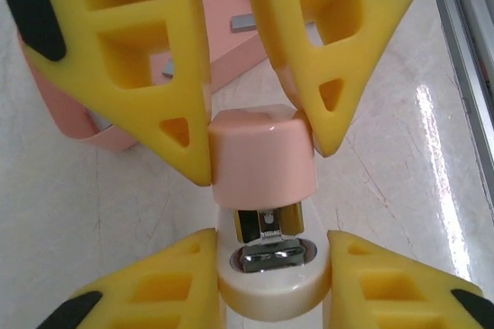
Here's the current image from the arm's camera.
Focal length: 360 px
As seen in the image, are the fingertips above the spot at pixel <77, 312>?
Yes.
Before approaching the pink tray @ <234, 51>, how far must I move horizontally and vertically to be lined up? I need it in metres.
Just 0.026 m to the left and 0.008 m up.
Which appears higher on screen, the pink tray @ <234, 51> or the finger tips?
In the frame, the pink tray @ <234, 51> appears higher than the finger tips.
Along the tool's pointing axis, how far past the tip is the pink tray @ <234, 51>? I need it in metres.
That'd be 0.169 m.
